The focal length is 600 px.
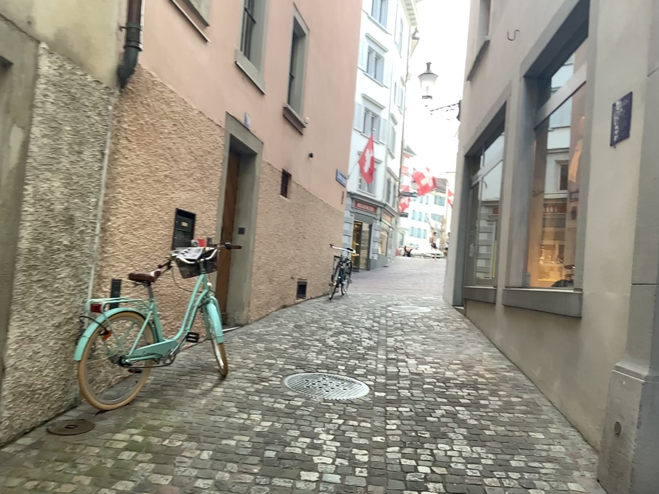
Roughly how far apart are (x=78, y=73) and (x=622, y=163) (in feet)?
10.9

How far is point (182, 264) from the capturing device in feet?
15.5

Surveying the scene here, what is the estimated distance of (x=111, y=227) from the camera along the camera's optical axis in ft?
13.9

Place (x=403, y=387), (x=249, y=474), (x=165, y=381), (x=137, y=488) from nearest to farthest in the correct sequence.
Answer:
1. (x=137, y=488)
2. (x=249, y=474)
3. (x=165, y=381)
4. (x=403, y=387)

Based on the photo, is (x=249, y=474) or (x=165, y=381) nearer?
(x=249, y=474)

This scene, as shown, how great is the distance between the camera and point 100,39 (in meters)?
3.89

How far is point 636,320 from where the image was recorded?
3.13m

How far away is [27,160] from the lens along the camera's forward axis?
321 centimetres

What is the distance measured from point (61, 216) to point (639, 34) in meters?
3.60

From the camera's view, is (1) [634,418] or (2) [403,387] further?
(2) [403,387]

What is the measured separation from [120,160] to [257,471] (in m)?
2.39

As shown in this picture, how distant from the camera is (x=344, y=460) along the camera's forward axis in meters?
3.31

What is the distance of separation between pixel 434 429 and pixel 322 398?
3.02 ft

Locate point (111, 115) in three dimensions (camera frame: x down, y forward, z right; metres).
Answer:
(-0.90, 4.09, -1.48)

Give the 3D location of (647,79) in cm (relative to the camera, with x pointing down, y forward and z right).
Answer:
(-94, 333, 178)

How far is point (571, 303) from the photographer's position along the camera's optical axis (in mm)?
4371

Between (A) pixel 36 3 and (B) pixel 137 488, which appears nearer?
(B) pixel 137 488

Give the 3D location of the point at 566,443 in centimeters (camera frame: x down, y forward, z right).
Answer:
(122, 370, 147)

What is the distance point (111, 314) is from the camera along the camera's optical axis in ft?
12.8

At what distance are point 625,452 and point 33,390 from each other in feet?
10.6

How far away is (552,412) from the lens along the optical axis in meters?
4.28

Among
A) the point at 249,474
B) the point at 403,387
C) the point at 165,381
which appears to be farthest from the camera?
the point at 403,387

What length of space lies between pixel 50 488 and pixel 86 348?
1.37 meters
